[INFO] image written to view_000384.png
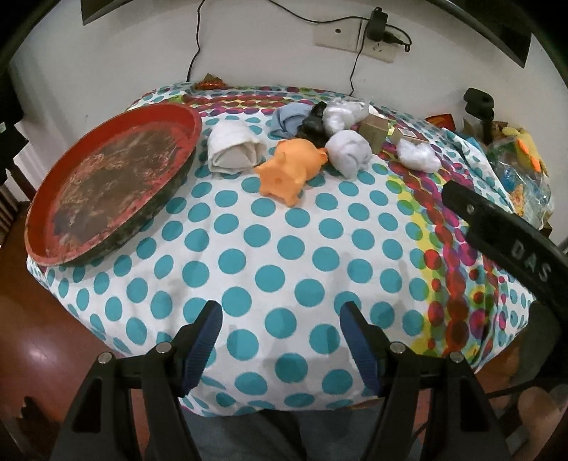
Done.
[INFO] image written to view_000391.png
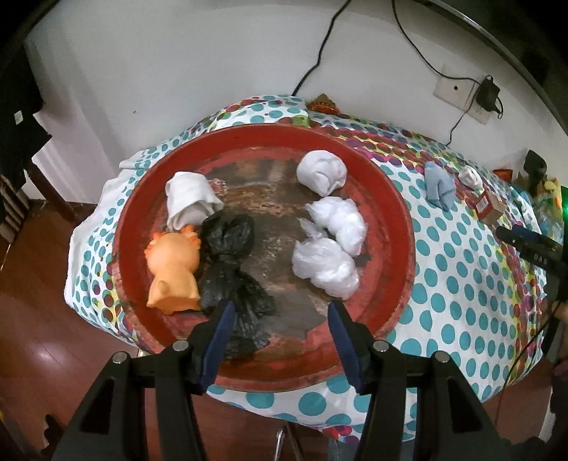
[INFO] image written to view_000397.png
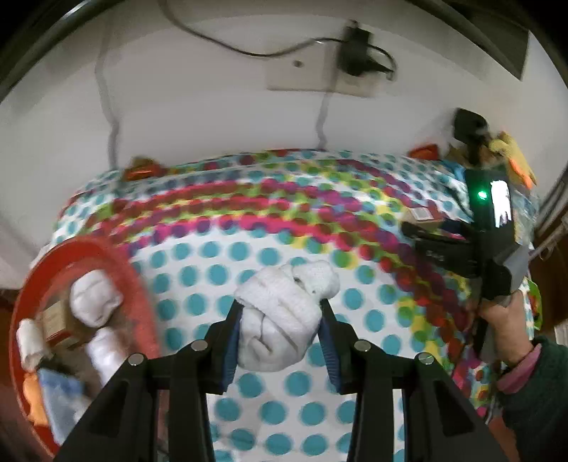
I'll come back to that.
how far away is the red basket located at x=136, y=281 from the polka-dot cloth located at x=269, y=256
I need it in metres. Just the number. 0.146
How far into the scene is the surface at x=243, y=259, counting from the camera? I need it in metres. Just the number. 0.238
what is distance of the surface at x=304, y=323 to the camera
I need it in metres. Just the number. 0.098
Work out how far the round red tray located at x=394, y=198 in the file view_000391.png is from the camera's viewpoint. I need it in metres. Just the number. 0.226
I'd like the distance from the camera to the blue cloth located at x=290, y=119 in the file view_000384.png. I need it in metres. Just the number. 0.262
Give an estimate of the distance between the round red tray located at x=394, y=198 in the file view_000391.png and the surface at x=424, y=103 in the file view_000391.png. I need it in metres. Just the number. 0.317
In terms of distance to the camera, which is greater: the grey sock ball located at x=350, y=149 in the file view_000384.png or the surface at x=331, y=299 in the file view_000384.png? grey sock ball located at x=350, y=149 in the file view_000384.png
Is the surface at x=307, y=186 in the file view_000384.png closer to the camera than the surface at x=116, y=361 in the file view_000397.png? no
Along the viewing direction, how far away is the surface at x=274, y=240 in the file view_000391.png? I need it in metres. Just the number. 0.231
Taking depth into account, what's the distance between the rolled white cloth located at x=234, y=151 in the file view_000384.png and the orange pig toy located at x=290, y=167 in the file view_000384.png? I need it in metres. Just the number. 0.069
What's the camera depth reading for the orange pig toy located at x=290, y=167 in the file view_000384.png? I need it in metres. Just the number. 0.186
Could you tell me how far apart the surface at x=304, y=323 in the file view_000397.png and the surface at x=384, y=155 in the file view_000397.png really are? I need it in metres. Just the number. 0.399
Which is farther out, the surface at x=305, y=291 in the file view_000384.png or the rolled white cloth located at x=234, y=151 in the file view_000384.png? rolled white cloth located at x=234, y=151 in the file view_000384.png
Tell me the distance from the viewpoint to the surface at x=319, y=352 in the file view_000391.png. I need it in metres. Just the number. 0.174
